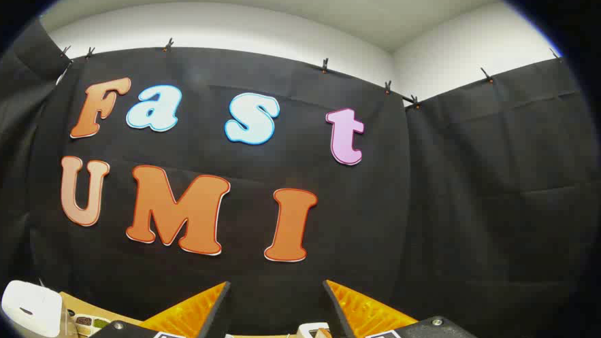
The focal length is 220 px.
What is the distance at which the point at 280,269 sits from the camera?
27.49 inches

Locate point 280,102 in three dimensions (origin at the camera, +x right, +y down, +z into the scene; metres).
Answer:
(-0.075, -0.311, 0.853)

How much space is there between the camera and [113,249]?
0.530m

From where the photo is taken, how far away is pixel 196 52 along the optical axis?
0.790 metres

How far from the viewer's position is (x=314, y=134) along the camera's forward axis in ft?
2.821

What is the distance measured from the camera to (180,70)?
749 millimetres

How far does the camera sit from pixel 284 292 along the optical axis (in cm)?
68.2

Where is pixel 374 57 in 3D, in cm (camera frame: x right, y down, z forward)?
(65.9, -109.6, 157.3)

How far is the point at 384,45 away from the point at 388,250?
198.6 cm

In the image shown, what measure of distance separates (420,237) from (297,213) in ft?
1.886

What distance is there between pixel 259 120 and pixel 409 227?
0.846 metres

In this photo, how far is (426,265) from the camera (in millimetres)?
723

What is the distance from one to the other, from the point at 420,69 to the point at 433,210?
1314 mm

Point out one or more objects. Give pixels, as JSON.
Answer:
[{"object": "rice cooker", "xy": [33, 309]}, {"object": "tray", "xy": [88, 324]}]

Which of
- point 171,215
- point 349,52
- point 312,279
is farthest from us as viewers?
point 349,52

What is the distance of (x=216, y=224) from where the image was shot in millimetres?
669

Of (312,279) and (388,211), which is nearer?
(312,279)
